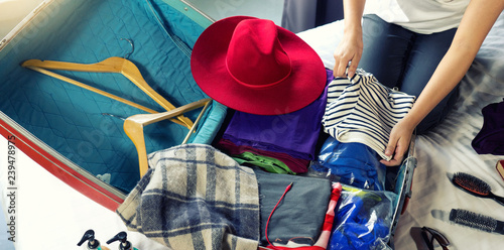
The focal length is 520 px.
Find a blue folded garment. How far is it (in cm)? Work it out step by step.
Location: (350, 164)
Endpoints: (319, 154), (384, 175)
Apparent span = sqrt((384 - 319)**2 + (175 - 154)**2) = 68 px
Actual span ~ 15.2 cm
Depth = focal length * actual span / apparent span = 520 * 15.2 / 68 = 116.2 cm
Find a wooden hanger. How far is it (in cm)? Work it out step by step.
Location: (108, 67)
Endpoints: (25, 60), (191, 121)
Apparent span = sqrt((191 - 25)**2 + (121 - 60)**2) = 177 px
Actual span ~ 45.2 cm
Depth = focal length * actual span / apparent span = 520 * 45.2 / 177 = 132.8 cm
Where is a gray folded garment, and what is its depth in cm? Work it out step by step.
Location: (292, 207)
Endpoints: (258, 168), (315, 241)
Apparent span = sqrt((315 - 258)**2 + (241 - 168)**2) = 93 px
Actual span ~ 18.5 cm
Depth = focal length * actual span / apparent span = 520 * 18.5 / 93 = 103.4 cm
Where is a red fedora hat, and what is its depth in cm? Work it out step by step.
Location: (256, 67)
Endpoints: (193, 49), (325, 85)
Apparent span = sqrt((325 - 193)**2 + (85 - 49)**2) = 137 px
Actual span ~ 32.4 cm
Depth = focal length * actual span / apparent span = 520 * 32.4 / 137 = 123.0 cm
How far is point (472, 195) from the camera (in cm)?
126.7
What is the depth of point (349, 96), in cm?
117.4
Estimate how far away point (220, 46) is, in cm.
131.2
